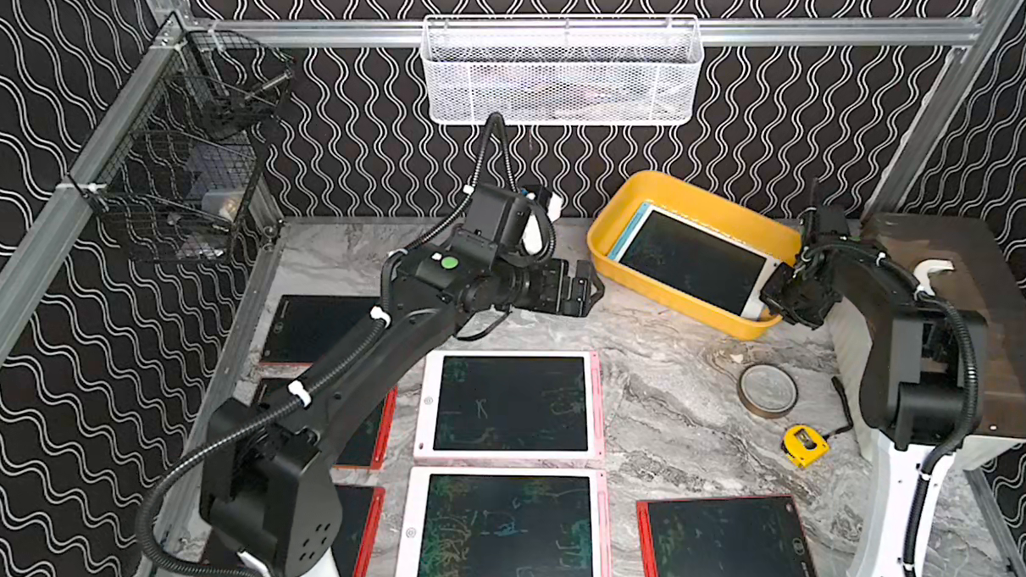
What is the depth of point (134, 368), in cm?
85.8
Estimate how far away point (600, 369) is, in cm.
101.4
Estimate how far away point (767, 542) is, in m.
0.853
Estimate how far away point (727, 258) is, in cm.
117.5
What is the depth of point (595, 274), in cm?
75.3
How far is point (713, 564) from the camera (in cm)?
83.4
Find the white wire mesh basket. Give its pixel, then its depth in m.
(485, 70), 1.298 m
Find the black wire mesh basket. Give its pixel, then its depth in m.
(184, 169), 0.918 m
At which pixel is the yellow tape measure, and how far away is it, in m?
(803, 445), 0.918 m
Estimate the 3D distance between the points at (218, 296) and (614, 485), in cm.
73.4
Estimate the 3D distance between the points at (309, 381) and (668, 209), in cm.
89.1
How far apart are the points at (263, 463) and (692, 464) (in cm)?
61.8
